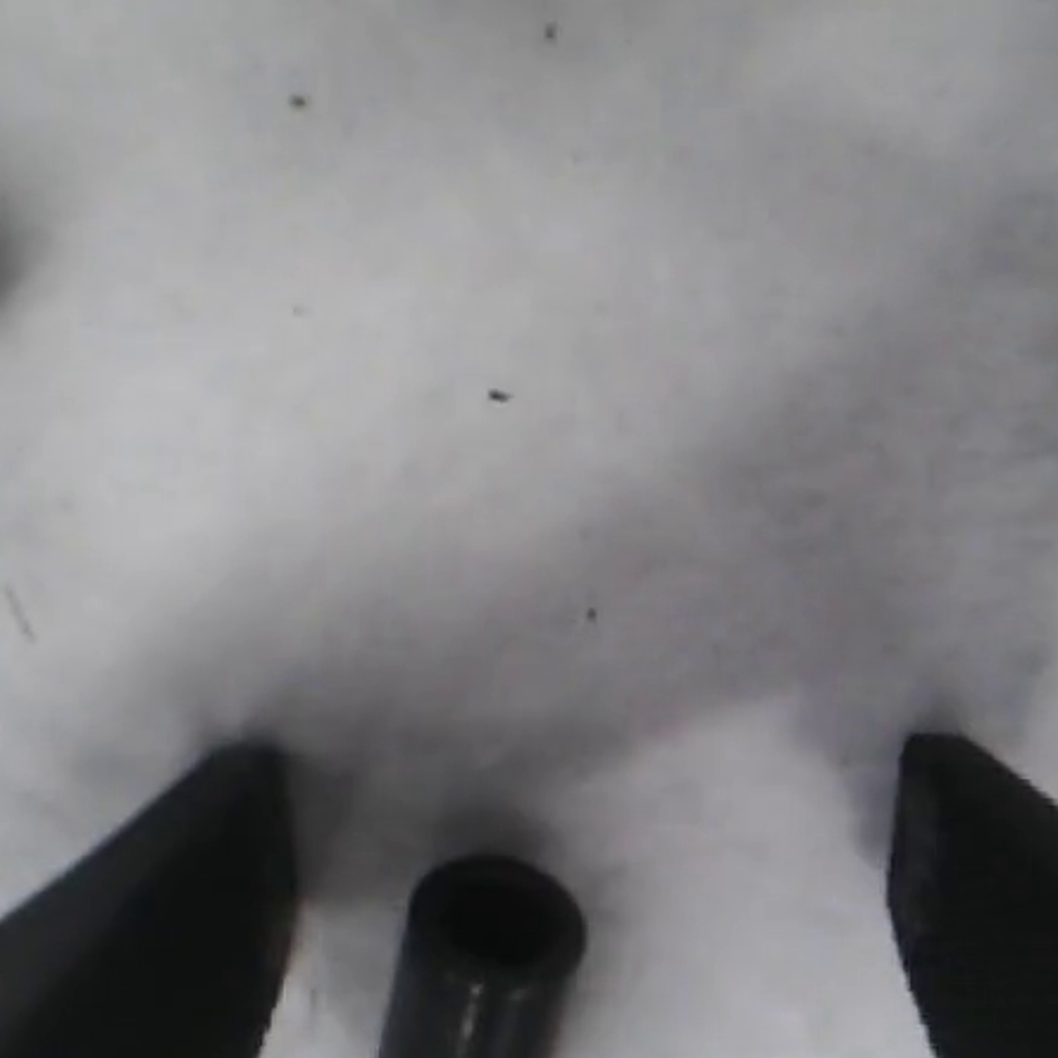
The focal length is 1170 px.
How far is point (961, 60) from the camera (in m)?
0.103
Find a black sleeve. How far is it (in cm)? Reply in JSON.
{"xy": [492, 980], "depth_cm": 11.2}
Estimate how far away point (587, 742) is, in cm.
13.0
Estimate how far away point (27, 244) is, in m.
0.102
